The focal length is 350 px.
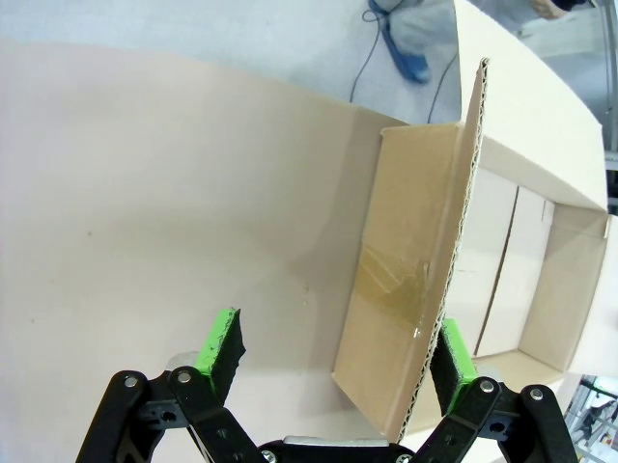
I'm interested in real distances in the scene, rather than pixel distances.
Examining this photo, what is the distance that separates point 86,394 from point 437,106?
1528mm

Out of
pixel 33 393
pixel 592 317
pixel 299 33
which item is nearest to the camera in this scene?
pixel 33 393

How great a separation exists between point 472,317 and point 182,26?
1.119 meters

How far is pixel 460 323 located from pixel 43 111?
1.600ft

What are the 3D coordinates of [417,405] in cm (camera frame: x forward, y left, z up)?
(30.3, -10.5, -16.4)

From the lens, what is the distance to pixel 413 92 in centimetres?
131.3

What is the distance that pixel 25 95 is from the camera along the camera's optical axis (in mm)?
194

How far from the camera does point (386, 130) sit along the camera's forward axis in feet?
1.021

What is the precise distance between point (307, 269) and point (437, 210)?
130mm

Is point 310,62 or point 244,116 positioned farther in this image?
point 310,62

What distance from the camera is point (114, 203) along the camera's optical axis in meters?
0.241

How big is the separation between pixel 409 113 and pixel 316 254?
1206 millimetres

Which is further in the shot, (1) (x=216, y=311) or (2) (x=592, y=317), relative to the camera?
(2) (x=592, y=317)

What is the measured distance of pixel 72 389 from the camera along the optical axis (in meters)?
0.247

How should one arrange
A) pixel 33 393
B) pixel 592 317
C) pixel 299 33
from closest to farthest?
1. pixel 33 393
2. pixel 592 317
3. pixel 299 33

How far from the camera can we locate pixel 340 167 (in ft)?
1.008

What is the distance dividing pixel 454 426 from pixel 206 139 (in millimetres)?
252

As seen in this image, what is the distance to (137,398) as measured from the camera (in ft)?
0.274

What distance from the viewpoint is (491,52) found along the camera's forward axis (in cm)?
24.4

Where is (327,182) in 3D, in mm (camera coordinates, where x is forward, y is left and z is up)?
(306, -16, 47)

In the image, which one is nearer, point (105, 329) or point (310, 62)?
point (105, 329)

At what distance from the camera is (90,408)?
0.256 m

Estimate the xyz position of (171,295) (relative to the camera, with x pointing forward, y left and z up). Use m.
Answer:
(0.272, 0.114, -0.049)
